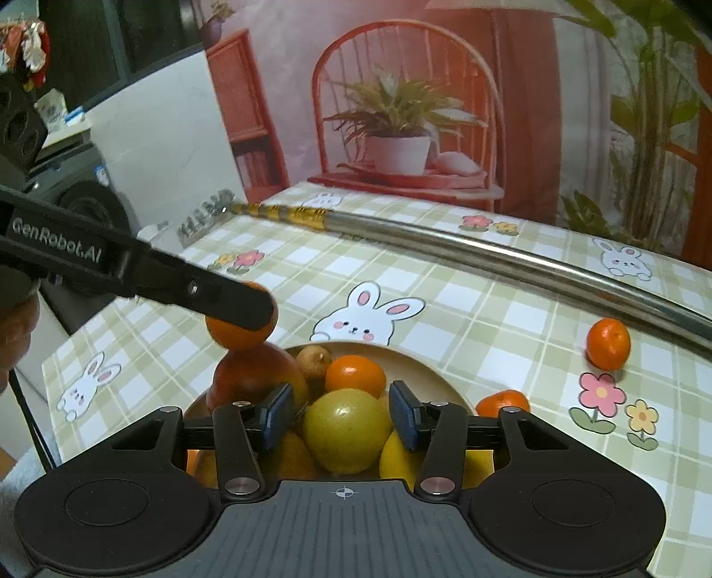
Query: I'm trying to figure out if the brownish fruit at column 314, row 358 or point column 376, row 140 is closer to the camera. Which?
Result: the brownish fruit at column 314, row 358
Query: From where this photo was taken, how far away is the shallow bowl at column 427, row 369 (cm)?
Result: 20.1 centimetres
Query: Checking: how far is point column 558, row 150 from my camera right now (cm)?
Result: 44.9 centimetres
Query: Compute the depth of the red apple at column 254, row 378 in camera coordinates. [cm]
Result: 17.0 centimetres
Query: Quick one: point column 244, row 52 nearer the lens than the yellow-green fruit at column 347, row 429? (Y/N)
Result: N
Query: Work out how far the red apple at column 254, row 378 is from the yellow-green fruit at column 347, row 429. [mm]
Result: 64 millimetres
